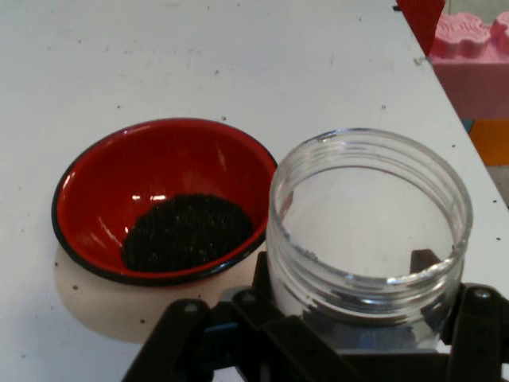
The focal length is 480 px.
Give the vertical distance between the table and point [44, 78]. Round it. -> Its height is 0.00 metres.
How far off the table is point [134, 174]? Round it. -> It's 0.03 metres up.
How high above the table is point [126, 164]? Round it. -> Its height is 0.04 metres.
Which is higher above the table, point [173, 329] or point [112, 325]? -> It's point [173, 329].
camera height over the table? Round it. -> It's 0.30 metres up.
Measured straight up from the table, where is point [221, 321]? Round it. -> Its height is 0.17 metres.
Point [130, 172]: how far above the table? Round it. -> It's 0.03 metres up.
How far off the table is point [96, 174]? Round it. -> It's 0.05 metres up.
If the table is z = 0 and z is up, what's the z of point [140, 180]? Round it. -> Its height is 0.03 metres.
